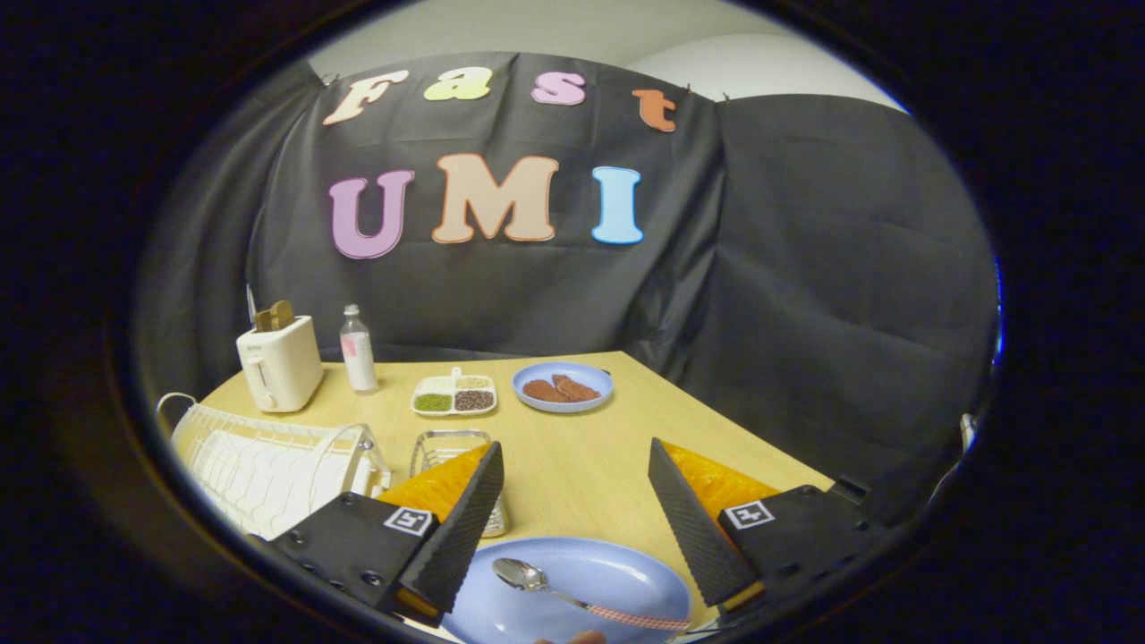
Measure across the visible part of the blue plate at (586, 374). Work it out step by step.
True size ≈ 20.8 cm
Opposite edges: (513, 387), (613, 387)
Apparent size = 613 - 513 = 100 px
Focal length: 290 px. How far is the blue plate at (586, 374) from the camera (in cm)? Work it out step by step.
Distance = focal length · true size / apparent size = 290 · 20.8 / 100 = 60.3 cm
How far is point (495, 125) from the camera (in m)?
0.682
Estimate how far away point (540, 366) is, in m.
0.678
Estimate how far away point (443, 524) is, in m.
0.063
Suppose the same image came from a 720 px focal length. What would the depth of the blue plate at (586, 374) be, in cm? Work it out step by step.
Distance = focal length · true size / apparent size = 720 · 20.8 / 100 = 149.8 cm
